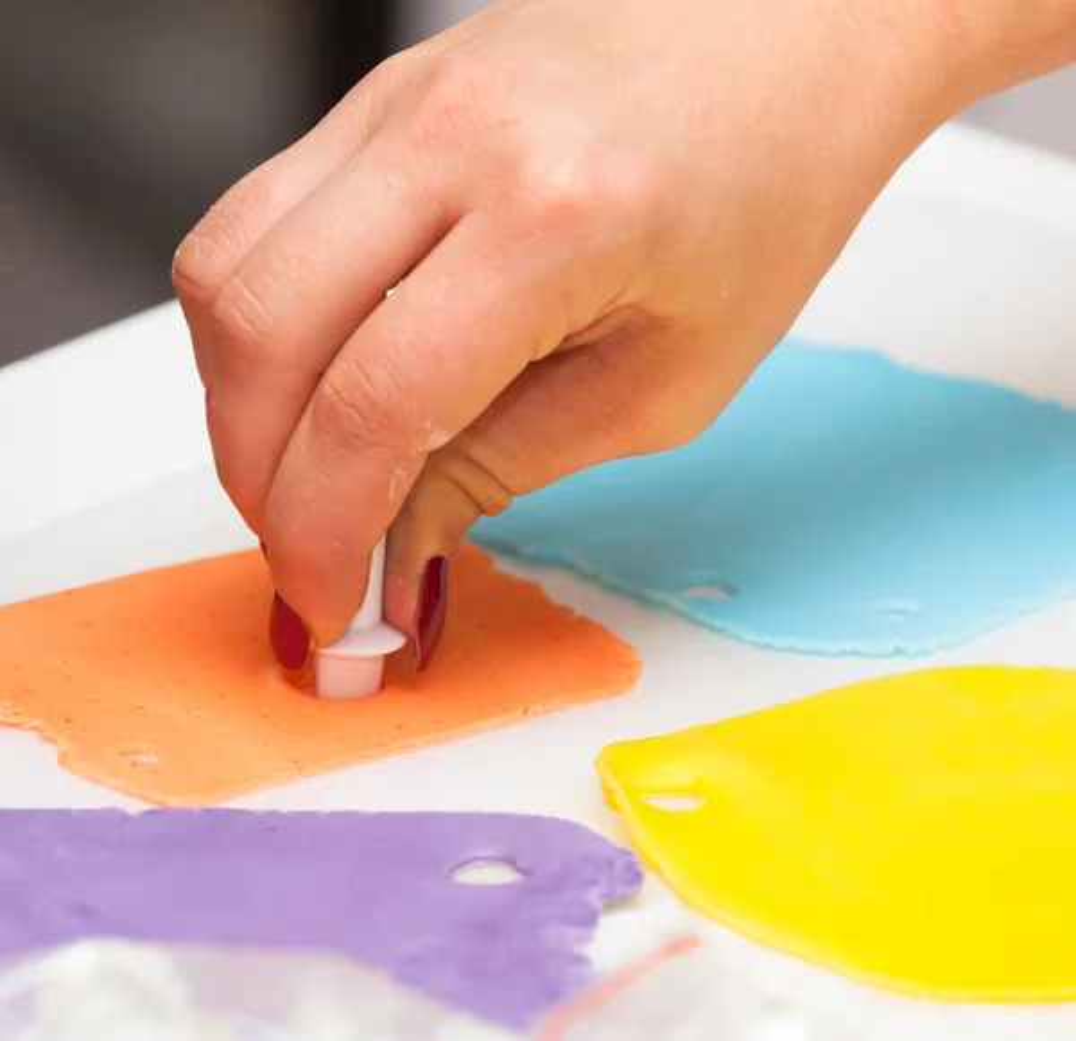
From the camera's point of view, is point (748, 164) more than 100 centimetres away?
no

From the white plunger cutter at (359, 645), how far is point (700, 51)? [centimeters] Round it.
12

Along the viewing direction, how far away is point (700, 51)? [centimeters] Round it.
52

